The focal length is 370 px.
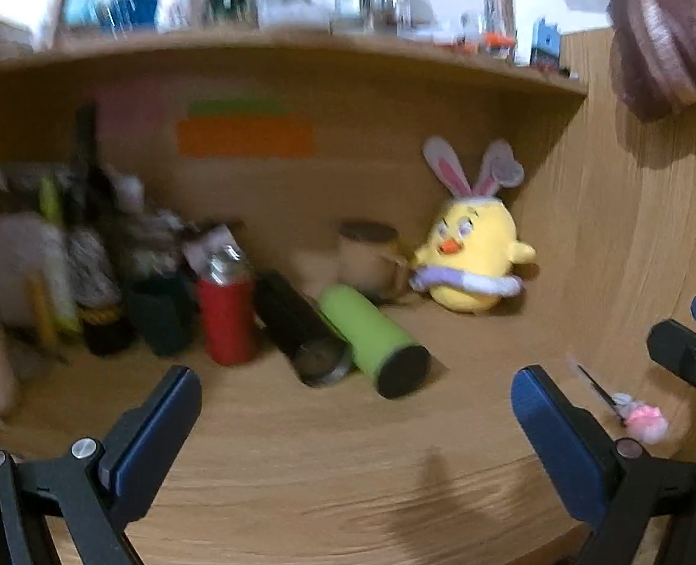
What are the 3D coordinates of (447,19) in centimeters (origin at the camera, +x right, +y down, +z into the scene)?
(17.3, -45.8, 51.7)

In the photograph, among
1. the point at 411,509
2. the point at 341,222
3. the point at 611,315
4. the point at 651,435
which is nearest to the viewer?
the point at 411,509

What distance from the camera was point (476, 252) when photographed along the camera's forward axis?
510mm

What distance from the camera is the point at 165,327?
0.386 meters

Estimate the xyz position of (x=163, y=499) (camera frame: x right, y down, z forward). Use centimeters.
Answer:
(-14.4, 17.1, 22.8)

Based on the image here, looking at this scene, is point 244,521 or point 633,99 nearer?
point 244,521

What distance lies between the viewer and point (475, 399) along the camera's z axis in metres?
0.377

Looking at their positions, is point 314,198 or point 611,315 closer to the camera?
point 611,315

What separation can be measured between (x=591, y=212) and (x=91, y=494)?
0.526 m

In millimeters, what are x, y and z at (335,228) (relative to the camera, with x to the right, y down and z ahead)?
(-20, -88, 603)

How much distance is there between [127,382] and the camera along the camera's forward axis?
1.156 ft

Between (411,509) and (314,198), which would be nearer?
(411,509)

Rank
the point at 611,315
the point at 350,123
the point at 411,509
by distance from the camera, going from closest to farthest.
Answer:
the point at 411,509, the point at 611,315, the point at 350,123

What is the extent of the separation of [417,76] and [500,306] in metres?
0.395

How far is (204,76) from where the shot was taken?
17.91 inches

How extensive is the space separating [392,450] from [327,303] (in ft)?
0.715

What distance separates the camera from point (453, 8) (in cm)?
50.9

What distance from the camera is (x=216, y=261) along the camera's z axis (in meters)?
0.373

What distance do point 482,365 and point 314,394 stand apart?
0.213 metres

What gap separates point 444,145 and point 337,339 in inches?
14.49

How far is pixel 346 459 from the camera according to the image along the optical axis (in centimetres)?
29.8

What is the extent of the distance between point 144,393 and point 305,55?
403 mm

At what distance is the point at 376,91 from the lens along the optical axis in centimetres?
52.5
